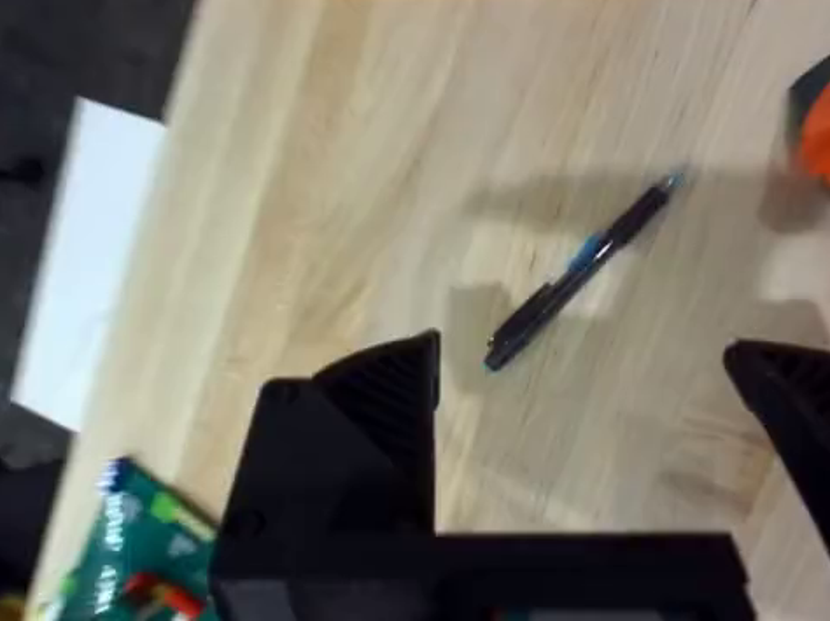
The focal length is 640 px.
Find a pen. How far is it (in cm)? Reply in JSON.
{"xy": [580, 270], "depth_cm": 33.2}
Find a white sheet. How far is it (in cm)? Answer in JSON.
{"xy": [84, 254], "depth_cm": 77.7}
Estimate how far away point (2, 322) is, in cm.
165.2
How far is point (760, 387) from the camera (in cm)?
18.0
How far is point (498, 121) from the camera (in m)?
0.35
